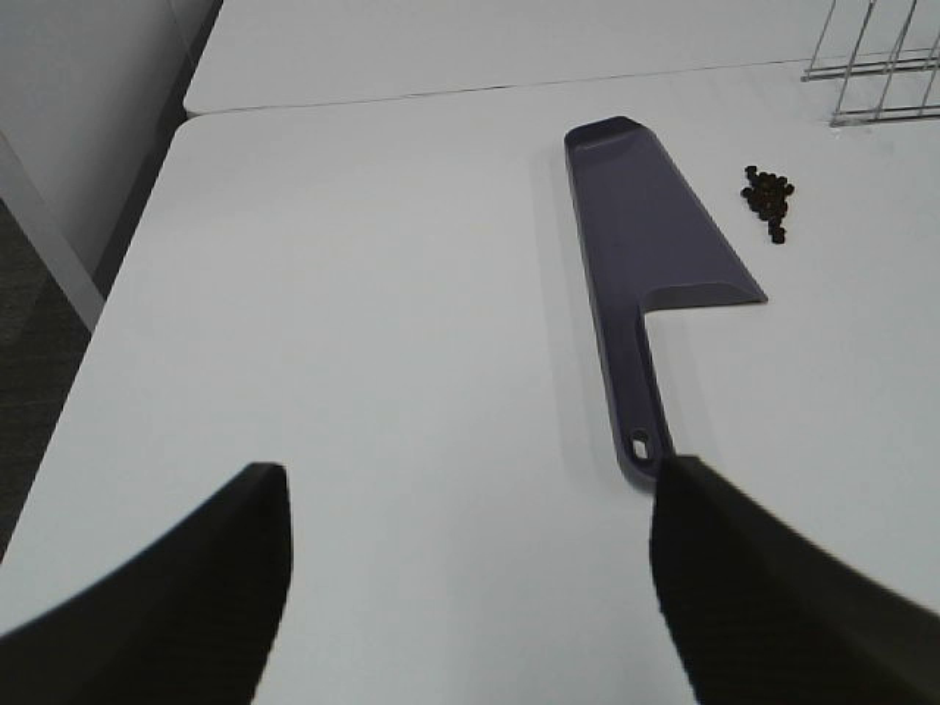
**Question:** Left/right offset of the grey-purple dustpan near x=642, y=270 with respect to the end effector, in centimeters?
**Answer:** 12.5 centimeters right, approximately.

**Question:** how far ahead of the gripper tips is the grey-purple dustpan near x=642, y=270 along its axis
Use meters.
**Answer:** Something like 0.374 meters.

